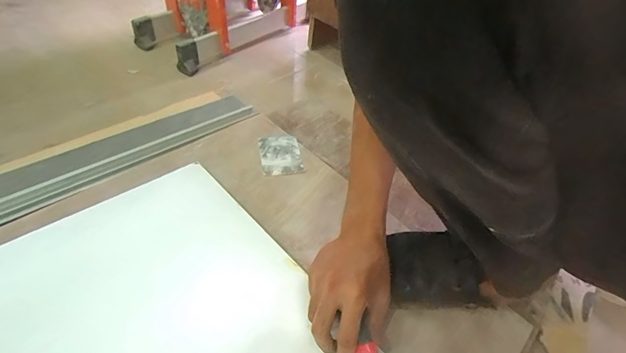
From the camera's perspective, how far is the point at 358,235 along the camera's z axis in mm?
418

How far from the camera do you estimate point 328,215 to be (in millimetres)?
579

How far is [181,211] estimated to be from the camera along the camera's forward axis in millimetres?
537

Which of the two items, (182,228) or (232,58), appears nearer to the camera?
(182,228)

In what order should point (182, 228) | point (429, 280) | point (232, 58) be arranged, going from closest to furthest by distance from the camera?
1. point (429, 280)
2. point (182, 228)
3. point (232, 58)

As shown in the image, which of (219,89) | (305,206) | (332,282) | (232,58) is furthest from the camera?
(232,58)

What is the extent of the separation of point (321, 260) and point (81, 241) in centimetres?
32.8

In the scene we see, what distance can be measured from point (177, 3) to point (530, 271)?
1.154 meters

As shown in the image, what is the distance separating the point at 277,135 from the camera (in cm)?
71.6

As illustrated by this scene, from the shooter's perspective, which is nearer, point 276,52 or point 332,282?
point 332,282

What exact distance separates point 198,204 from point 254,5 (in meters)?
1.027

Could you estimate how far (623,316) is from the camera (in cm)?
54.2

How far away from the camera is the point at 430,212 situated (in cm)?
60.8

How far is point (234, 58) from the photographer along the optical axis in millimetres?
1037

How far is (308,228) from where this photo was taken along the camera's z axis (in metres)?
0.553

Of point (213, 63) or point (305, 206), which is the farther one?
point (213, 63)

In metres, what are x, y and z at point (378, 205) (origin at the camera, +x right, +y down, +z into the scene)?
(0.081, 0.036, 0.428)

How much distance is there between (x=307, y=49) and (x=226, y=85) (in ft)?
1.158

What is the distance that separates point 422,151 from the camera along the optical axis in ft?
0.719

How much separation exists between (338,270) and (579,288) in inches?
16.37

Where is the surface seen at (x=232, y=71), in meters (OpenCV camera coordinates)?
(-0.234, -0.304, 0.999)

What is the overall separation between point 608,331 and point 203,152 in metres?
0.734

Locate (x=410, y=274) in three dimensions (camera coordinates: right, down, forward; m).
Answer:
(0.130, 0.131, 0.461)
